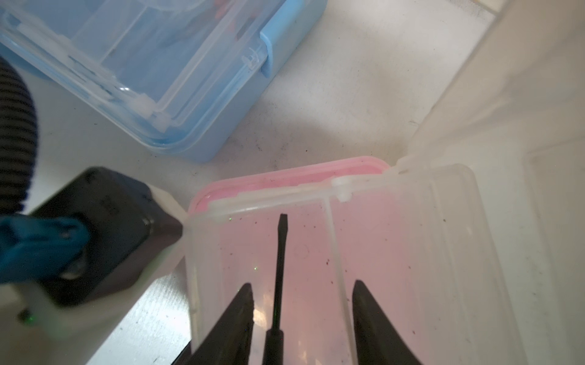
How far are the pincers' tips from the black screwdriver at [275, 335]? I estimate 1.7 centimetres.
